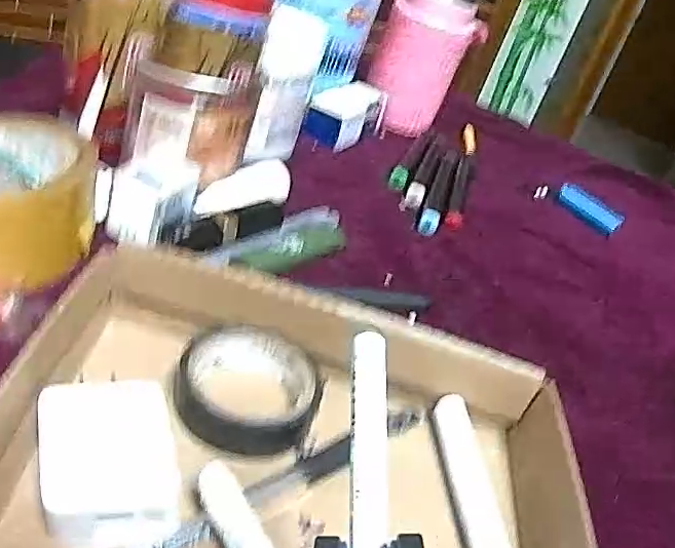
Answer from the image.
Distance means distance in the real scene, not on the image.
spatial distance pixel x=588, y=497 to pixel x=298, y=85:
0.33 m
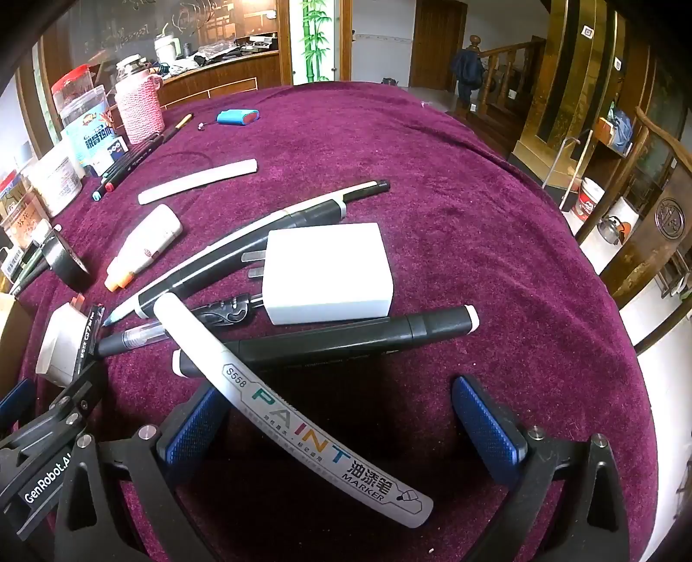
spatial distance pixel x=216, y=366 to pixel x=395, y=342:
0.08 m
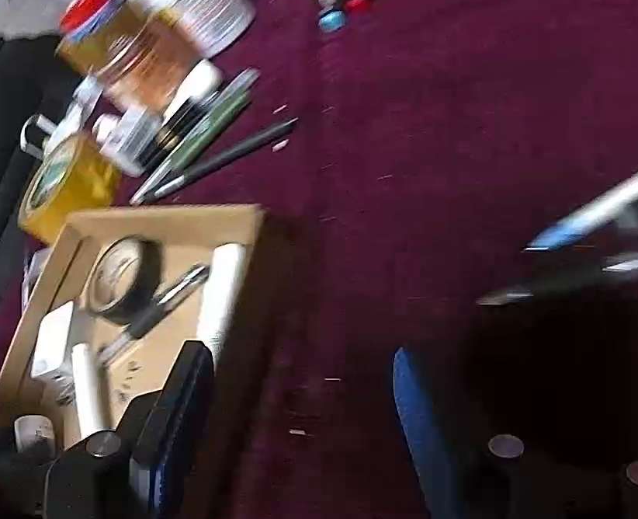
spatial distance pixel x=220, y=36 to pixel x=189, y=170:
0.16 m
